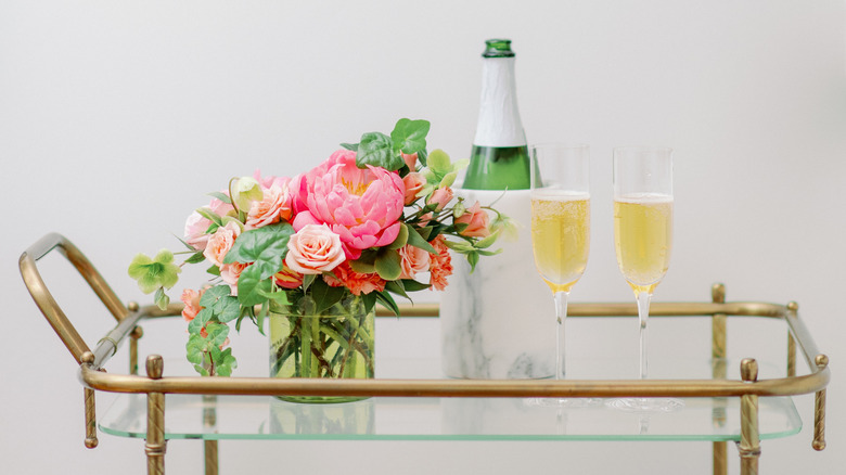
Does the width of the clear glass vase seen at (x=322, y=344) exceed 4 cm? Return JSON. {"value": true}
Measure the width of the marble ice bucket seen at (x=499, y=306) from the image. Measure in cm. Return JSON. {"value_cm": 10.4}
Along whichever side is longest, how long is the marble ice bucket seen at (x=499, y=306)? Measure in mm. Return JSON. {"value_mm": 172}
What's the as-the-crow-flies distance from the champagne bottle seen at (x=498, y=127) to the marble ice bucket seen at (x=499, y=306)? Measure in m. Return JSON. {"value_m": 0.165}
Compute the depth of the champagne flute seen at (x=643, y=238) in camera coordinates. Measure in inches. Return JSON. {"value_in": 50.0}
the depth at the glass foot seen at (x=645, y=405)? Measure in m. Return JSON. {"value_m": 1.300}
